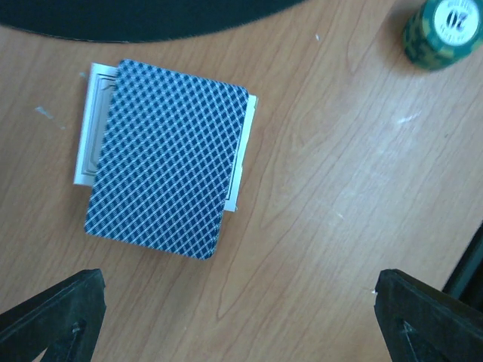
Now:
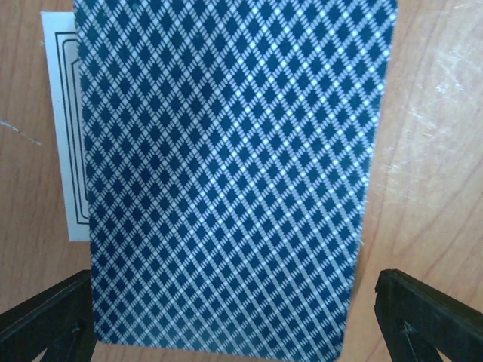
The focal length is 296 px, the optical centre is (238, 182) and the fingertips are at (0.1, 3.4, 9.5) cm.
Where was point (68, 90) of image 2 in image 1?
[95, 102]
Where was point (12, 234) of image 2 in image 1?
[27, 182]
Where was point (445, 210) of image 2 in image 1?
[290, 205]
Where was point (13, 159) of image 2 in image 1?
[43, 134]
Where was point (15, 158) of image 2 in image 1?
[44, 134]
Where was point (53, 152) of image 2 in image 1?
[71, 135]
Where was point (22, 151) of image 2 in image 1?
[50, 130]
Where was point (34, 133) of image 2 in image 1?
[61, 121]
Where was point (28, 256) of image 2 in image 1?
[33, 198]
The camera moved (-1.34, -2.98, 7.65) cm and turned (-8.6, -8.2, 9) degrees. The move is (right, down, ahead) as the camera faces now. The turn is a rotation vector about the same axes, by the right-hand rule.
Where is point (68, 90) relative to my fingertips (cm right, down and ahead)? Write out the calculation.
In image 1: (95, 102)
Lens distortion: small
Without the rotation = (95, 102) rotated by (8.6, 8.2, -9) degrees = (125, 79)
Parallax in x = 125 − 68 = 57 px
Pixels from centre = 125 − 238 = -113 px
Depth = (focal length × move right − pixels from centre × move ahead) / parallax = (296 × (-1.34) − (-113) × 7.65) / 57 = (-396.64 − (-864.45)) / 57 = 467.81 / 57 = 8.2 cm
Right of the camera = (x − centre x) × depth / focal length = (68 − 238) × 8.2 / 296 = -4.7 cm
Down from the camera = (y − centre y) × depth / focal length = (90 − 182) × 8.2 / 296 = -2.5 cm
Offset = (right, down, depth) − fingertips = (-4.7, -2.5, 8.2) − (0.1, 3.4, 9.5) = (-4.8, -5.9, -1.3) cm
Would closing now pinch that exact spot? no
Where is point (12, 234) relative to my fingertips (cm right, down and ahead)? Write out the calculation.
In image 1: (27, 182)
Lens distortion: small
Without the rotation = (27, 182) rotated by (8.6, 8.2, -9) degrees = (84, 167)
Parallax in x = 84 − 12 = 72 px
Pixels from centre = 84 − 238 = -154 px
Depth = (focal length × move right − pixels from centre × move ahead) / parallax = (296 × (-1.34) − (-154) × 7.65) / 72 = (-396.64 − (-1178.1)) / 72 = 781.46 / 72 = 10.9 cm
Right of the camera = (x − centre x) × depth / focal length = (12 − 238) × 10.9 / 296 = -8.3 cm
Down from the camera = (y − centre y) × depth / focal length = (234 − 182) × 10.9 / 296 = 1.9 cm
Offset = (right, down, depth) − fingertips = (-8.3, 1.9, 10.9) − (0.1, 3.4, 9.5) = (-8.4, -1.5, 1.4) cm
Would closing now pinch that exact spot? no
